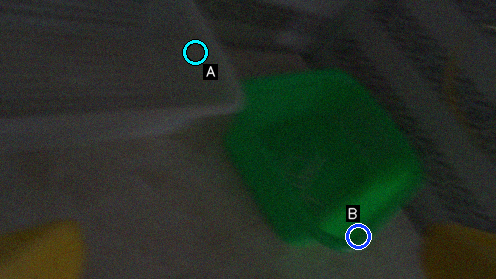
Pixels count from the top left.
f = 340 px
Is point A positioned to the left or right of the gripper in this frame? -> Left, I think.
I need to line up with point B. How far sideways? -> Roughly 5.2 in to the right.
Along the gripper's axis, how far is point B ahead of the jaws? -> Around 9.5 in to go.
